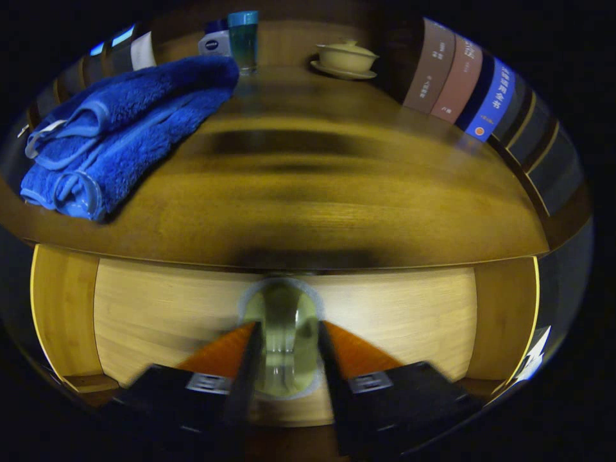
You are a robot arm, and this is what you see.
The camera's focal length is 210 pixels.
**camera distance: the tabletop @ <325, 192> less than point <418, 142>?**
Yes

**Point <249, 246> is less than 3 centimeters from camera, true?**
No

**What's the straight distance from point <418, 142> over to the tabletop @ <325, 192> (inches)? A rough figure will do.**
It's about 4 inches.

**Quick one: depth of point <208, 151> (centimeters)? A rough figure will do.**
Point <208, 151> sits about 10 centimeters away.

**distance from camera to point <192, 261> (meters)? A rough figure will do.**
Point <192, 261> sits about 0.07 meters away.

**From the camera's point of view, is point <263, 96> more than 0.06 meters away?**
Yes

